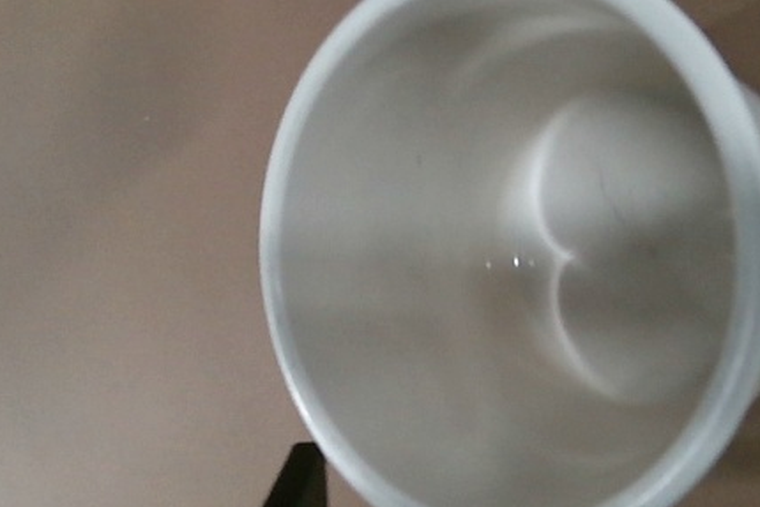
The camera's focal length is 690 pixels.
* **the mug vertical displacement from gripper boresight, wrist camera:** up 2.1 inches
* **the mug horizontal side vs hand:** right
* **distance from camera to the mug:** 7.1 inches
